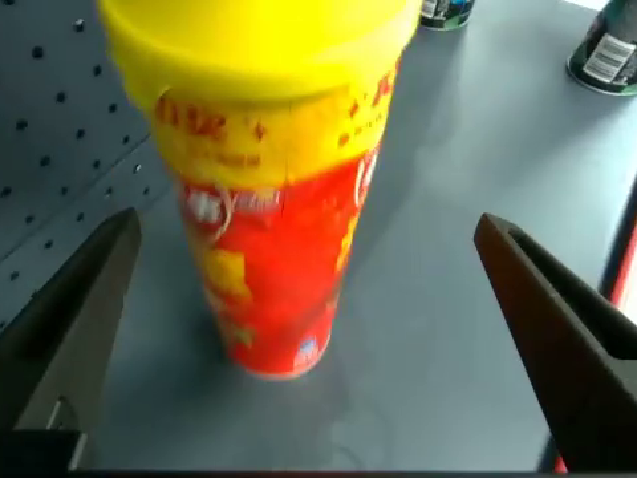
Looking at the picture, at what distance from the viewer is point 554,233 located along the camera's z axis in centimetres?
30.7

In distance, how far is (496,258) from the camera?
120 millimetres

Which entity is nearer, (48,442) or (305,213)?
(48,442)

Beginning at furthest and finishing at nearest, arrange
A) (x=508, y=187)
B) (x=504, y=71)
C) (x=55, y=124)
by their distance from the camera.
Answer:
(x=504, y=71) → (x=508, y=187) → (x=55, y=124)

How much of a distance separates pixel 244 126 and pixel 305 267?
0.065 m

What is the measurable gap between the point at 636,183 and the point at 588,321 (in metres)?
0.304

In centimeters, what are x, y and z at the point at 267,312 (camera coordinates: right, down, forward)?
(-2.0, 2.8, 16.6)

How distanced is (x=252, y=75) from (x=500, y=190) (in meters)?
0.288

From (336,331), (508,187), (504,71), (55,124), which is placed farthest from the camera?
(504,71)

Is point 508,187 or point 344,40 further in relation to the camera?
point 508,187

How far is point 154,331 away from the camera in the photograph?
255 millimetres

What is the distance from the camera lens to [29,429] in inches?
2.35

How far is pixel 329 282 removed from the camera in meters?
0.167

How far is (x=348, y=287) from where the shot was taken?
10.94 inches

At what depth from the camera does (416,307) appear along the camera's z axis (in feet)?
0.892

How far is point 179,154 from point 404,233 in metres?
0.221

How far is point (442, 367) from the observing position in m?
0.251

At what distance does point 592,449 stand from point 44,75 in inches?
9.77

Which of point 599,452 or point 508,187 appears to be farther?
point 508,187

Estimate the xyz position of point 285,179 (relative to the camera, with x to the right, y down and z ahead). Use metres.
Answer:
(-0.008, -0.014, 0.103)

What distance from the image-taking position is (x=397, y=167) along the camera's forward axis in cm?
34.0

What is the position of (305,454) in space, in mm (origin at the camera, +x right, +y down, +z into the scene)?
(-7, 111, 222)
